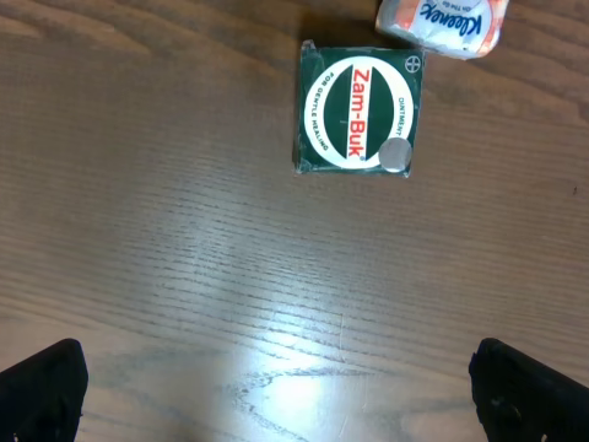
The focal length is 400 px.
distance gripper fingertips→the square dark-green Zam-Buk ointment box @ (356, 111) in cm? 14.5 centimetres
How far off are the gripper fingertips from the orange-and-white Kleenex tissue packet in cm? 17.4 centimetres
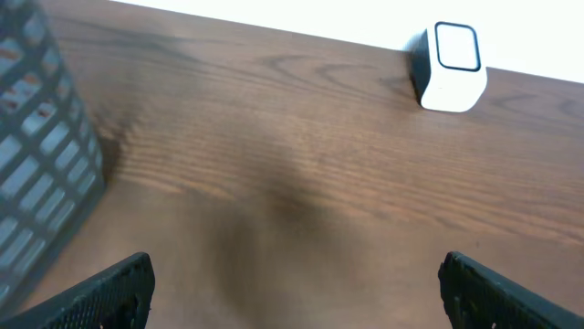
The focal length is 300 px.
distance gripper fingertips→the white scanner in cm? 42.6 centimetres
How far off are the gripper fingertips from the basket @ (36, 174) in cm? 21.8 centimetres
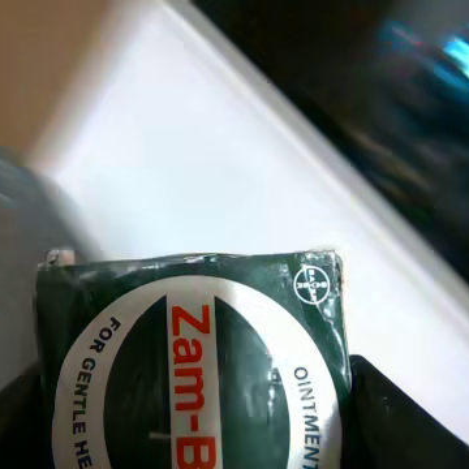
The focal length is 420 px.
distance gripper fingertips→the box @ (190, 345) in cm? 2.9 centimetres
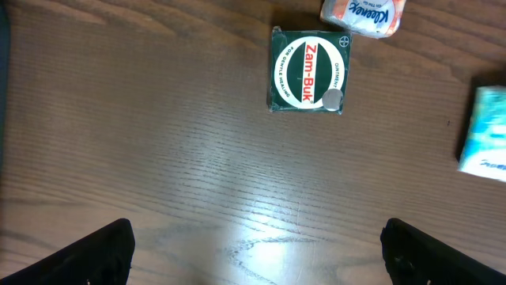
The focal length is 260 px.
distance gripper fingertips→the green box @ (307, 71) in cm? 14.6 centimetres
